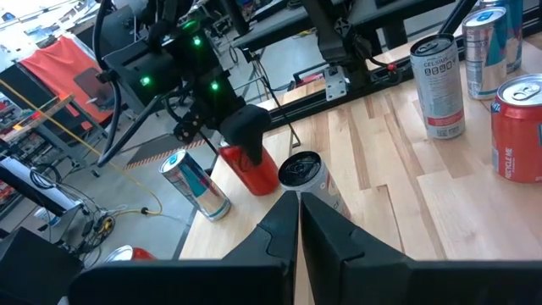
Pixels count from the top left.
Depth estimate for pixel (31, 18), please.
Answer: It's about 432.3 cm away.
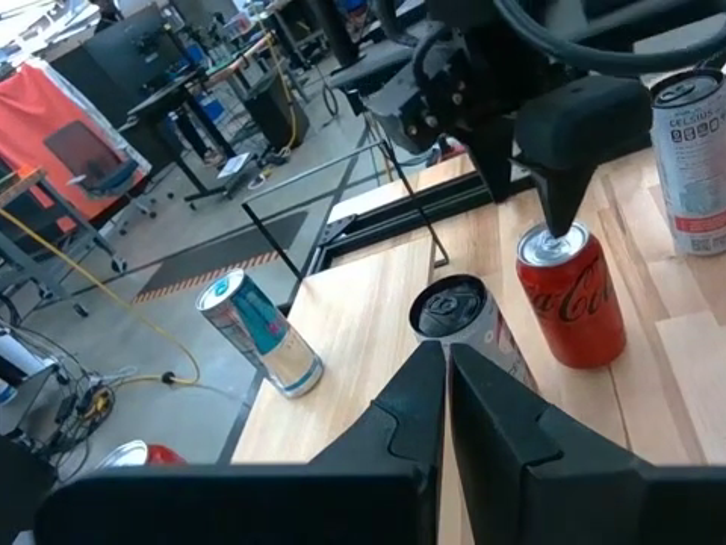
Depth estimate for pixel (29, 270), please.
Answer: It's about 392.1 cm away.
